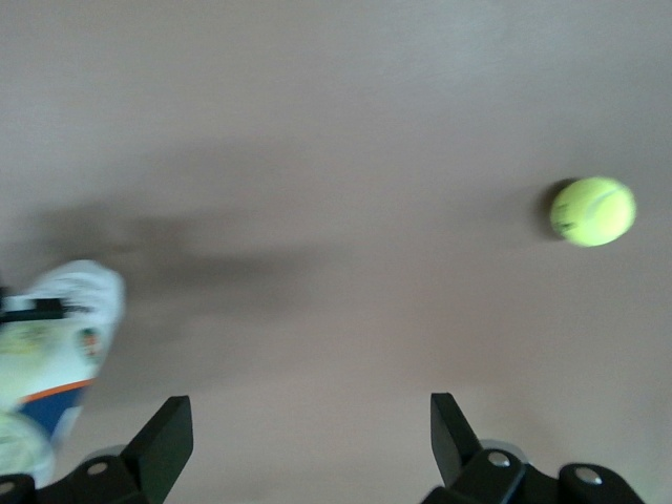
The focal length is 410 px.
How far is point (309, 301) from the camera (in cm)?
46.5
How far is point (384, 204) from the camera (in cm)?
42.9
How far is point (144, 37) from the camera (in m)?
0.364
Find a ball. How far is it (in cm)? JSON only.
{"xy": [594, 212], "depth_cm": 38.6}
